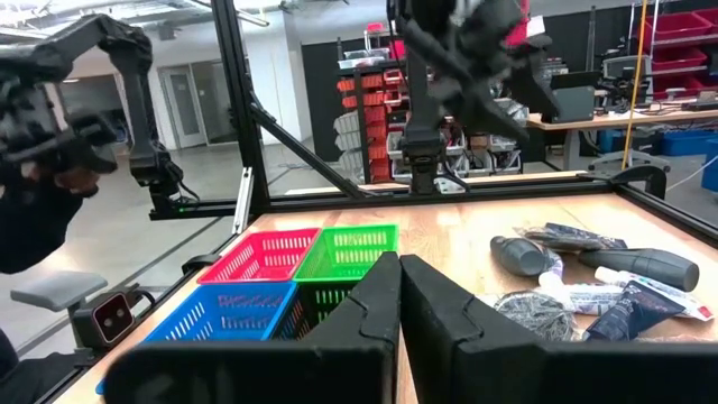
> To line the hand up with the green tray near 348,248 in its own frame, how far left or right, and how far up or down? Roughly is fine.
It's 3cm left and 19cm down.
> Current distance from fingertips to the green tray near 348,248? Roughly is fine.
The green tray near 348,248 is 42cm away.
